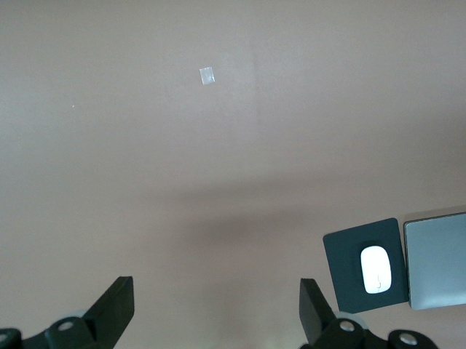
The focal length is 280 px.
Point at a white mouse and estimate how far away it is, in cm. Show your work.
Pixel: (376, 270)
Opposite edges: (362, 271), (390, 267)
Span in the image = √((390 - 362)² + (271 - 267)²) = 28 px
Physical span ≈ 6.1 cm
Depth = focal length · physical span / span in the image = 280 · 6.1 / 28 = 61.0 cm
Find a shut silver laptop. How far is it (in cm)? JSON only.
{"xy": [437, 259], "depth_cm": 60.7}
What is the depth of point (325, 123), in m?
0.564
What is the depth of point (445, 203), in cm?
58.9
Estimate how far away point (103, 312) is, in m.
0.117
